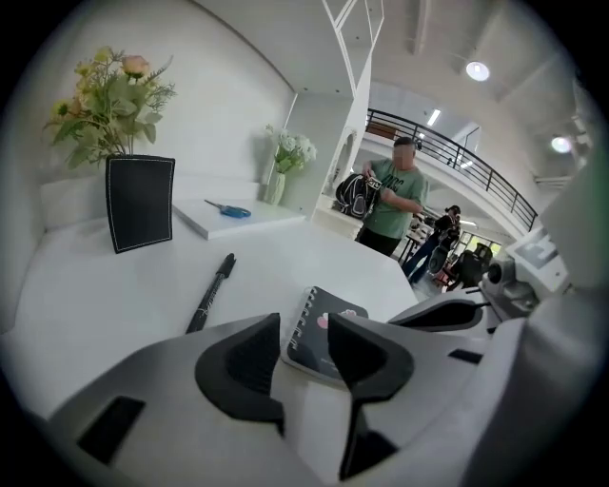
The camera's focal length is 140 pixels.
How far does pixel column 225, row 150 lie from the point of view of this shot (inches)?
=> 14.1 inches.
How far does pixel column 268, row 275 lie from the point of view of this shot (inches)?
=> 7.5 inches.
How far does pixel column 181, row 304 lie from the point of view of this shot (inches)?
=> 4.1 inches.
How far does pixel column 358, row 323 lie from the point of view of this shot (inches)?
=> 3.3 inches.
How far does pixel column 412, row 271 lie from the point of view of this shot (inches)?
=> 85.4 inches.
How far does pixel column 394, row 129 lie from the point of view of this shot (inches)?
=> 126.4 inches.
